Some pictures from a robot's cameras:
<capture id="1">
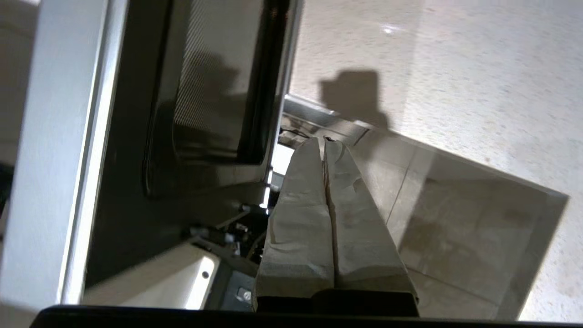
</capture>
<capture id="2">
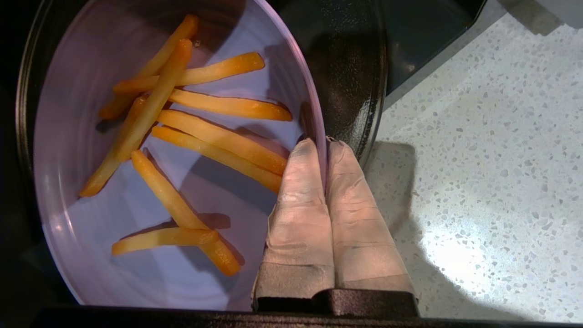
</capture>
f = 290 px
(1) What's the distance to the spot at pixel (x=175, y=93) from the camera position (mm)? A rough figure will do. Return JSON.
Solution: {"result_mm": 156}
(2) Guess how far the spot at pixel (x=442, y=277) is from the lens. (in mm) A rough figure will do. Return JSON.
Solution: {"result_mm": 195}
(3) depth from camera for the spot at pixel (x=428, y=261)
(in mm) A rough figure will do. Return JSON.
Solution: {"result_mm": 198}
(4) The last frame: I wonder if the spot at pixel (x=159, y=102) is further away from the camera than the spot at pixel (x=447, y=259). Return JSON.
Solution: {"result": false}
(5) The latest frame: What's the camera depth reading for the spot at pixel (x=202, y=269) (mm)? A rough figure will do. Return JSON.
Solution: {"result_mm": 161}
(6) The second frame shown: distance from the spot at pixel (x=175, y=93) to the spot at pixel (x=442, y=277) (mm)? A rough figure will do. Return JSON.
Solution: {"result_mm": 203}
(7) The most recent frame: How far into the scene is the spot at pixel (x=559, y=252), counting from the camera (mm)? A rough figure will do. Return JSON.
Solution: {"result_mm": 176}
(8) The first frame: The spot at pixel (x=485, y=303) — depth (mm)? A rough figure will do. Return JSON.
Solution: {"result_mm": 356}
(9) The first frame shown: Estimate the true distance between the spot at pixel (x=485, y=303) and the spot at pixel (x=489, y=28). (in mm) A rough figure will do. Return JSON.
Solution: {"result_mm": 330}
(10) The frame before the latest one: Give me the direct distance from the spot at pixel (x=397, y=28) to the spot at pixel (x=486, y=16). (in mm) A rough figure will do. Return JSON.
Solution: {"result_mm": 100}
